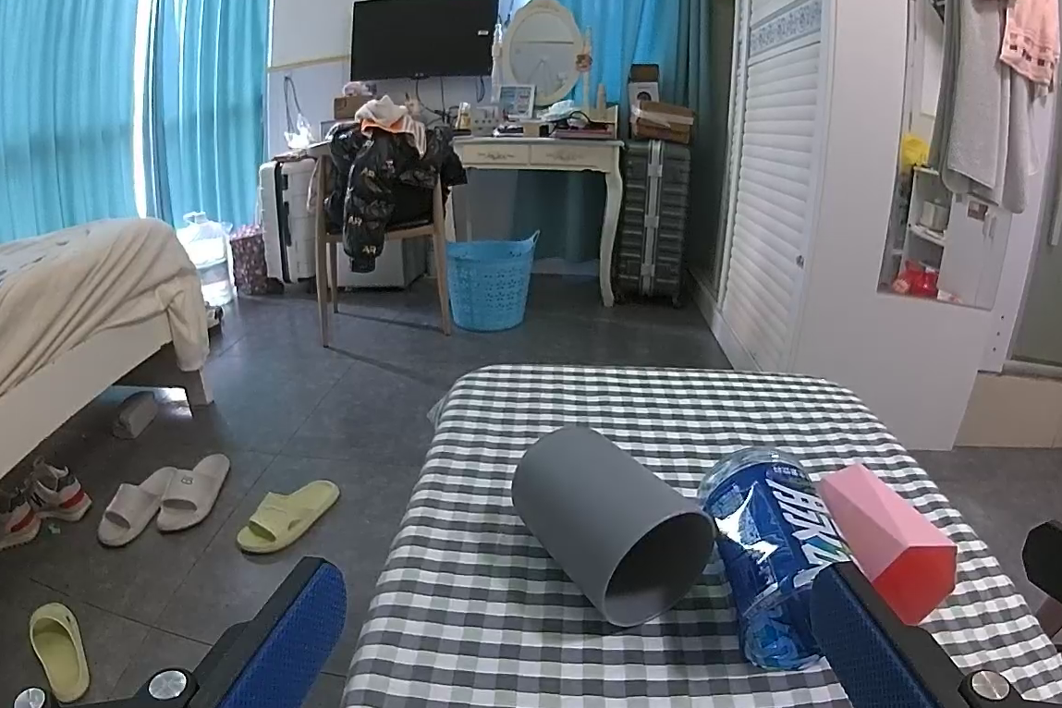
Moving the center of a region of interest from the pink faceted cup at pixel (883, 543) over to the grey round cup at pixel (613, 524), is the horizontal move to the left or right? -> left
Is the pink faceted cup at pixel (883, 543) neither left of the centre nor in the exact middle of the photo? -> yes
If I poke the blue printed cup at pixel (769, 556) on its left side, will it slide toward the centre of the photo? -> no
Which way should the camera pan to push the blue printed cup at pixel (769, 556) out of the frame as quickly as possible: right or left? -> left
